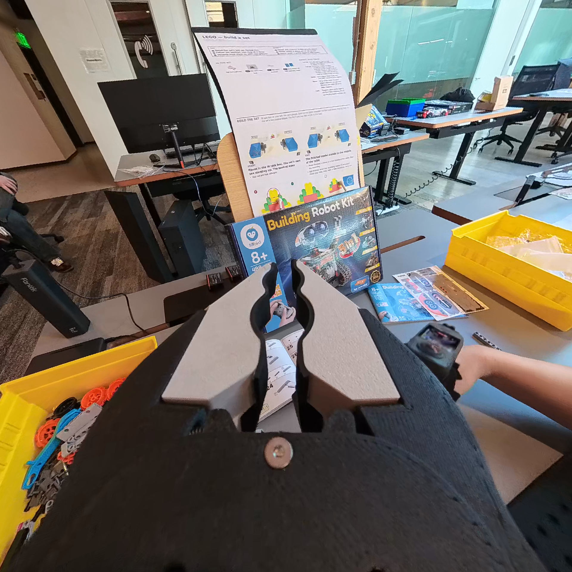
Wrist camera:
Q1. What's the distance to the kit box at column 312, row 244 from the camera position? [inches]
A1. 19.2 inches.

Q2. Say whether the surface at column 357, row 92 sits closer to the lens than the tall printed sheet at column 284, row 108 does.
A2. No.

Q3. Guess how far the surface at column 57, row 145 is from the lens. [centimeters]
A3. 492.8 centimeters.

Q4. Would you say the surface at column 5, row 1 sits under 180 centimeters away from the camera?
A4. No.

